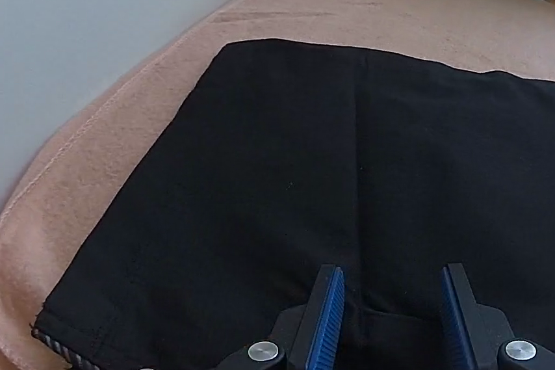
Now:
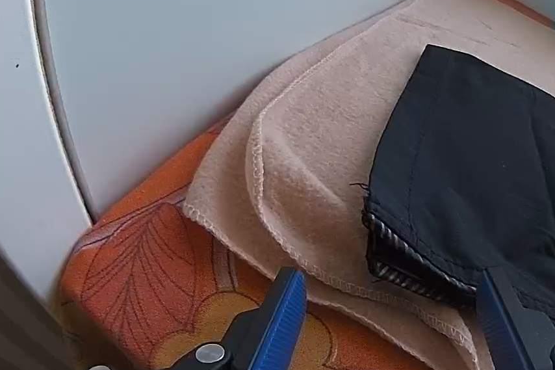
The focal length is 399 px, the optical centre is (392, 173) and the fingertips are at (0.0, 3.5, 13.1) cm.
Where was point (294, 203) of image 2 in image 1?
[23, 307]
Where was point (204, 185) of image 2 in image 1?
out of view
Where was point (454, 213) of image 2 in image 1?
[191, 289]
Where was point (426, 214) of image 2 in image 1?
[142, 303]
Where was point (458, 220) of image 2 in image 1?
[194, 297]
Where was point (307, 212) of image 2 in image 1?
[32, 315]
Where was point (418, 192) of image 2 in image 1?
[141, 272]
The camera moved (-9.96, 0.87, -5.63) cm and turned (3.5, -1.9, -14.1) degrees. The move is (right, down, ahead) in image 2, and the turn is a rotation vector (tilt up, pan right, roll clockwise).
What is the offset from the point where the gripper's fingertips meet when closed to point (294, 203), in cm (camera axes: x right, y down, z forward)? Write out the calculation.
In image 1: (23, 307)
Lens distortion: too large to triangulate
Depth by eye ≈ 14.7 cm
Right of the camera = (x − centre x) × depth ÷ focal length = (294 − 392) × 14.7 ÷ 399 = -3.6 cm
Down from the camera = (y − centre y) × depth ÷ focal length = (203 − 173) × 14.7 ÷ 399 = 1.1 cm
From the fingertips = (right, down, depth) − fingertips = (-3.6, 1.1, 14.7) − (0.0, 3.5, 13.1) = (-3.6, -2.4, 1.6) cm
Between the fingers? no
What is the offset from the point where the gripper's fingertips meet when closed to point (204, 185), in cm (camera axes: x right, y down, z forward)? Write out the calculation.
In image 1: out of view, so can't triangulate
Depth by eye ≈ 14.2 cm
Right of the camera ≈ -7.3 cm
Down from the camera ≈ 0.5 cm
From the fingertips = (right, down, depth) − fingertips = (-7.3, 0.5, 14.2) − (0.0, 3.5, 13.1) = (-7.3, -3.0, 1.1) cm
Between the fingers? no
